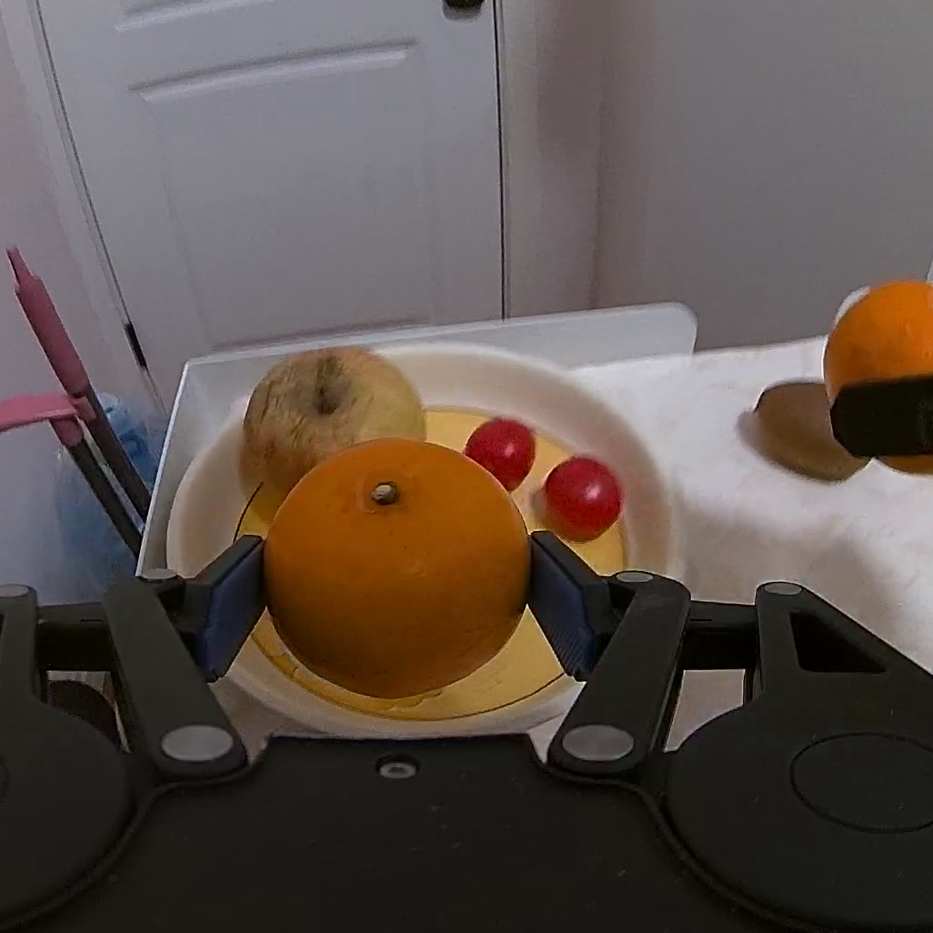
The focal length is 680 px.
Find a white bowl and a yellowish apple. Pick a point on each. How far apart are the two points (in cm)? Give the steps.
White bowl: at (644, 482), depth ≈ 26.2 cm
Yellowish apple: at (330, 405), depth ≈ 25.6 cm
Offset in the image plane ≈ 12.9 cm
Depth offset = 26.2 - 25.6 = 0.6 cm
Distance = √(offset in the image plane² + depth offset²) = √(12.9² + 0.6²) = 12.9 cm
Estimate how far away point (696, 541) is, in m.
0.269
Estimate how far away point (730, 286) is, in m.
0.797
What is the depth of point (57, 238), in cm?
111.1
